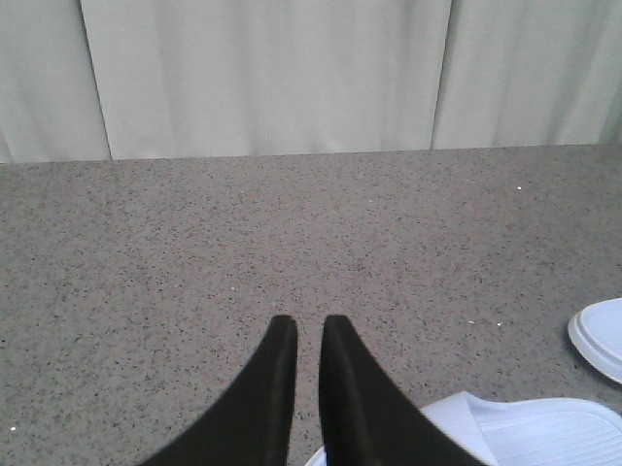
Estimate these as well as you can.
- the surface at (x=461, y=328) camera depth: 16.8 inches
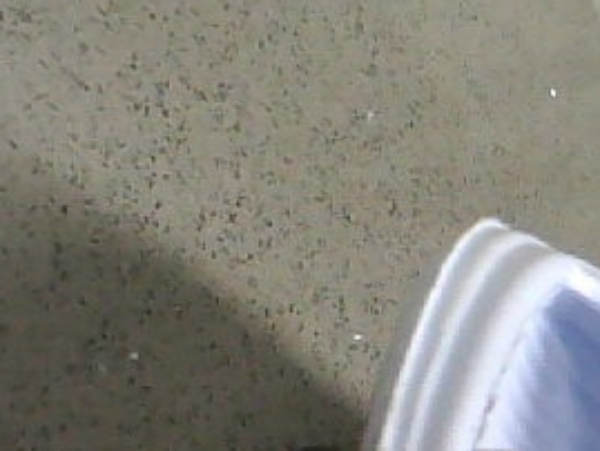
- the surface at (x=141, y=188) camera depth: 11.0 inches
